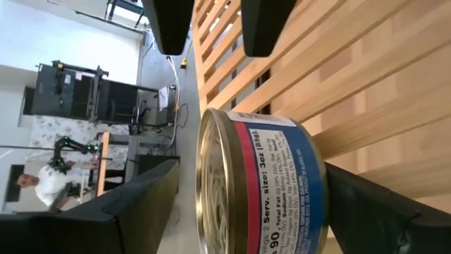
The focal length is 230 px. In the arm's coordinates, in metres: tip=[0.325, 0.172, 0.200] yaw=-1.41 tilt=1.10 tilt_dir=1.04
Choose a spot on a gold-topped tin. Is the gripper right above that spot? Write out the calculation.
Gold-topped tin: at (257, 185)
Going straight down, the gripper lands at: (301, 172)
Gap right in the picture ~ 0.022 m (measured parallel to the ground, though from here the point appears left of the landing spot)
Gap up in the picture ~ -0.008 m
Picture right, in the arm's axes = (cos(yaw), sin(yaw)) = (cos(-1.41), sin(-1.41)) = (0.160, -0.987)
Picture up, in the arm's axes = (-sin(yaw), cos(yaw)) = (0.987, 0.160)
Move = gap right * picture right + gap up * picture up = 0.022 * (0.160, -0.987) + (-0.008) * (0.987, 0.160) = (-0.004, -0.023) m
Goal = tip + move = (0.325, 0.172) + (-0.004, -0.023) = (0.321, 0.149) m
Length of the move = sqrt((-0.004)**2 + (-0.023)**2) = 0.023 m
Lined up (within 0.02 m)? 0.023 >= 0.02, so no
